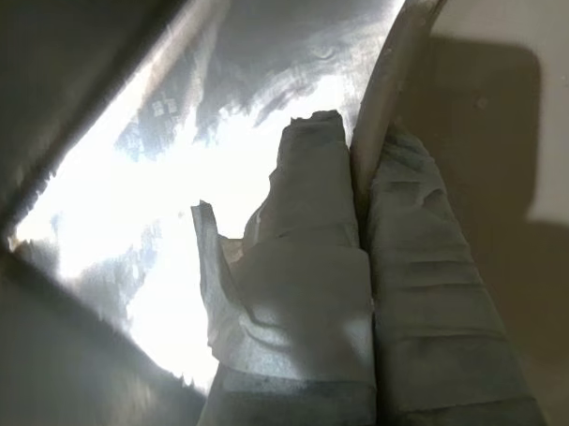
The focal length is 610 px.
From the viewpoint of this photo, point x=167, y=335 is 16.6 inches away.
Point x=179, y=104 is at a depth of 16.5 inches.
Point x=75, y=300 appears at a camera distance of 16.4 inches.
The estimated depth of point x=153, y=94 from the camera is 16.5 inches.
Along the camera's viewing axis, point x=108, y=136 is 16.5 inches out.
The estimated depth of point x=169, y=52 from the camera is 16.5 inches.
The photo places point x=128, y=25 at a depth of 15.1 inches.
